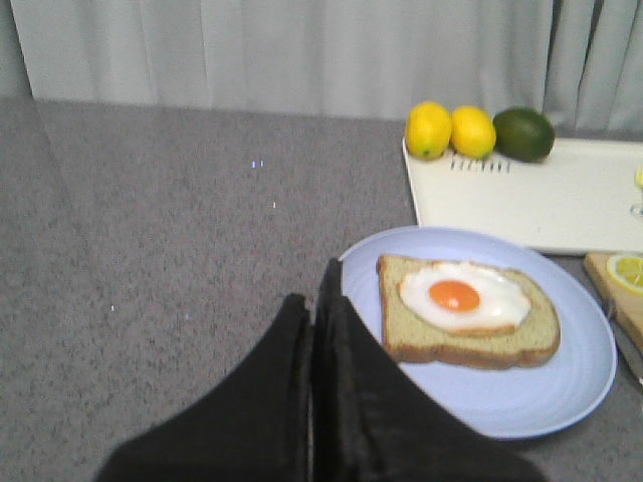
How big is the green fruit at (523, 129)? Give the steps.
Physical span: about 7.0 cm
Edge pixels: (523, 107), (523, 160)
Span in the image = 160 - 107 = 53 px
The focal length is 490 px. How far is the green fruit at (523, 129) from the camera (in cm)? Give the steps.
Depth = focal length * physical span / span in the image = 490 * 7.0 / 53 = 64.7 cm
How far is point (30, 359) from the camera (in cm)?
38.3
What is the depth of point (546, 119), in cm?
64.9
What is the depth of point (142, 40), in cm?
73.9
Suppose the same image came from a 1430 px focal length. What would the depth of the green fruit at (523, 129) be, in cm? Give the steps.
Depth = focal length * physical span / span in the image = 1430 * 7.0 / 53 = 188.9 cm
